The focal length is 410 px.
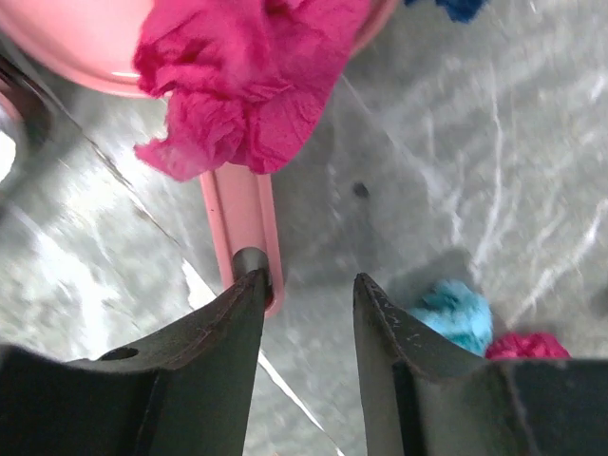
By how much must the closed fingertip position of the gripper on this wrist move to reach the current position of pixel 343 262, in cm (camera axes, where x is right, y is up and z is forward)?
(1.3, 0.5, 0.4)

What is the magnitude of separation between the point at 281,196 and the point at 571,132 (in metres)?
0.11

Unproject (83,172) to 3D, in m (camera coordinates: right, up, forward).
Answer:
(-0.070, 0.018, 0.134)

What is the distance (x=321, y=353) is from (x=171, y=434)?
10.9cm

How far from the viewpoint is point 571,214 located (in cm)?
15.3

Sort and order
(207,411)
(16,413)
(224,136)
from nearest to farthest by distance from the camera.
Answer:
(16,413), (207,411), (224,136)

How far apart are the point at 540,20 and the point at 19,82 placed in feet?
0.49

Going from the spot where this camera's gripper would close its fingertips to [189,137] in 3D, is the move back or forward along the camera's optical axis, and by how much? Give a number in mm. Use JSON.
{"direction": "back", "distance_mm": 47}

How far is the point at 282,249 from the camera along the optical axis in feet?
0.49

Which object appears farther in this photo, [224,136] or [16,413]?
[224,136]

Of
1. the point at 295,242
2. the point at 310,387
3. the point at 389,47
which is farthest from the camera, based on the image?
the point at 310,387

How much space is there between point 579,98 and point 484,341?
92 mm

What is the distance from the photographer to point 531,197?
0.15m

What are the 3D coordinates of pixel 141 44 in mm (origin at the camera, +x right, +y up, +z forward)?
(-40, 45, 102)

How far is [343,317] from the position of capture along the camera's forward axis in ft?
0.53

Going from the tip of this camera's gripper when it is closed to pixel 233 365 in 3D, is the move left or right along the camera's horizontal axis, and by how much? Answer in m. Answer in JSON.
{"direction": "left", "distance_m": 0.019}

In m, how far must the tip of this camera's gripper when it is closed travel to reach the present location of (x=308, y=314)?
0.02

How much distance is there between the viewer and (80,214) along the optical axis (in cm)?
13.9

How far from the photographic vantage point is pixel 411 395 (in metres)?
0.05

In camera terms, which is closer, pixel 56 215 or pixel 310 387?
pixel 56 215

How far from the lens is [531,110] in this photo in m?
0.14

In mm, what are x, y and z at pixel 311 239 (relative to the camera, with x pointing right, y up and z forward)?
(3, -4, 149)

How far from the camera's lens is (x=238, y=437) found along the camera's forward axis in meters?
0.11

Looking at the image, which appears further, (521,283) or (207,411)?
(521,283)

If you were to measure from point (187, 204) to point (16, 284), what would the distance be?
0.221 ft

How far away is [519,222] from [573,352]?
0.252ft

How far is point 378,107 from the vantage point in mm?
133
